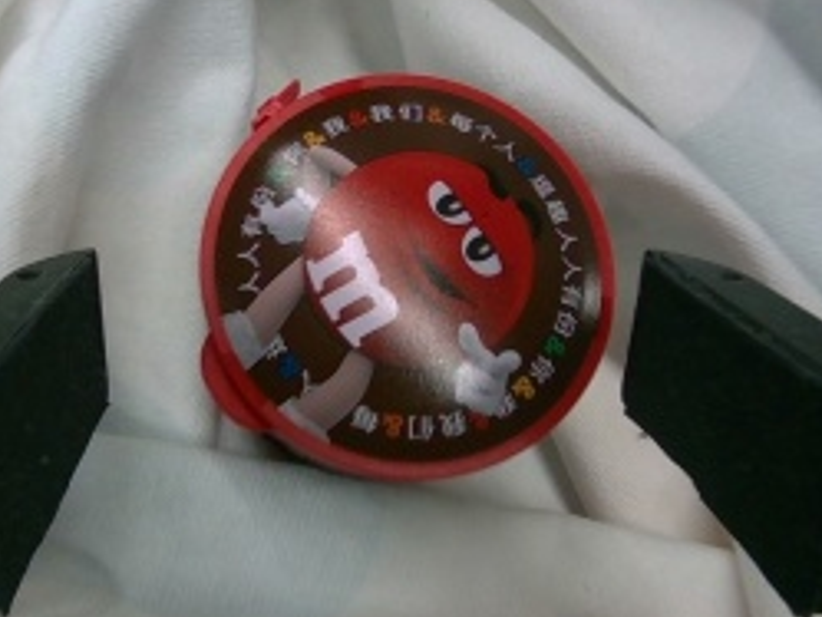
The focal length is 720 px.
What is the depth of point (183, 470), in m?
0.139
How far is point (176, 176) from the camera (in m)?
0.154
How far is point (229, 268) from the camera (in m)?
0.108
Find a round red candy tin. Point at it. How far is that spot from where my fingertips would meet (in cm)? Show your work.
Where the fingertips would meet: at (362, 285), depth ~ 11.2 cm
Round red candy tin: at (407, 262), depth ~ 10.7 cm
Forward = object depth - fingertip depth = 10.7 - 11.2 = -0.5 cm
Right of the fingertips ~ 0.6 cm
Down from the fingertips ~ -0.4 cm
Total distance = sqrt(forward**2 + right**2 + down**2) = sqrt((-0.5)**2 + 0.6**2 + (-0.4)**2) = 0.9 cm
